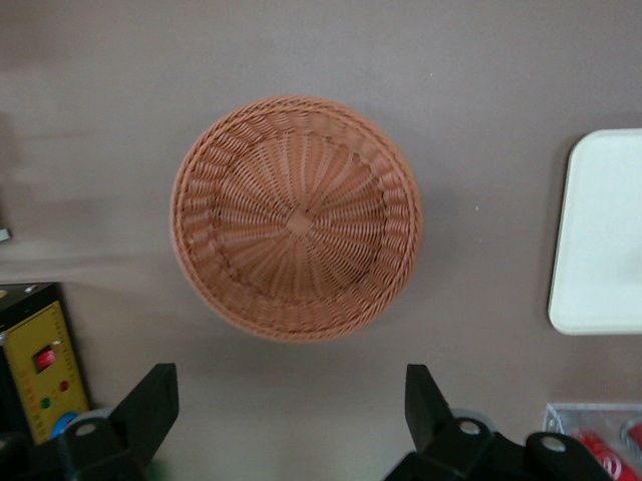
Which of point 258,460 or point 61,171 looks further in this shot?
point 258,460

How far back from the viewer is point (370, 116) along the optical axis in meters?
0.471

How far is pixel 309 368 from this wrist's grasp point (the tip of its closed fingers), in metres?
0.427

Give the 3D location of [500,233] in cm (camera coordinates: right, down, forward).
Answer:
(22.9, -1.5, 50.5)

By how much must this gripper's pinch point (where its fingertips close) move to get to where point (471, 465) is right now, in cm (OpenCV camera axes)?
(4.6, -0.2, -7.4)

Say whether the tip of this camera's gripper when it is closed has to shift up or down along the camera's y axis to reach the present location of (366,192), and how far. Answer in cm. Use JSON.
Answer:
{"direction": "up", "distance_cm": 11.8}

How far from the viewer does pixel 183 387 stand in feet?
1.932

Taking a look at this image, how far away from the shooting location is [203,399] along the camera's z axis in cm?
59.4

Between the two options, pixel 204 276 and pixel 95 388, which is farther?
pixel 95 388

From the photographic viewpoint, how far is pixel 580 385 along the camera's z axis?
561mm

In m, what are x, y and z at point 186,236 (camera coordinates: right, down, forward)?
(-0.167, -0.011, 0.471)

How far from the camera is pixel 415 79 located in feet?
1.503

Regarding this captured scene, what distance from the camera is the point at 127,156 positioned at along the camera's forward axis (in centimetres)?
49.6

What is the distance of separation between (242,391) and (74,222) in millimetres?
336

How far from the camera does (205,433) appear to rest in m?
0.611

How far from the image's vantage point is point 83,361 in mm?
583

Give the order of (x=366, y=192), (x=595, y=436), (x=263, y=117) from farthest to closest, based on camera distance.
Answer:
(x=595, y=436), (x=366, y=192), (x=263, y=117)

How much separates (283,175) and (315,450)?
1.415 feet

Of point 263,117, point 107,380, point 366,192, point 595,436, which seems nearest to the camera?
point 263,117

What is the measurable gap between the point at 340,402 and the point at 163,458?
0.310m

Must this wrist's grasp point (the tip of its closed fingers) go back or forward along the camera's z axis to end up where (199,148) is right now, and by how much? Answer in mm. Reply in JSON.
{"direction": "forward", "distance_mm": 273}

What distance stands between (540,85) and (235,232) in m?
0.411

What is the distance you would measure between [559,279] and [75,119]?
658mm

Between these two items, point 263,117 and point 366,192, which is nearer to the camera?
point 263,117

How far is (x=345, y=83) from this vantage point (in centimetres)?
46.2

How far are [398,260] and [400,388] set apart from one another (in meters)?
0.220

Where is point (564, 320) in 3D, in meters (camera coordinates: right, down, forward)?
(0.330, 0.102, 0.531)
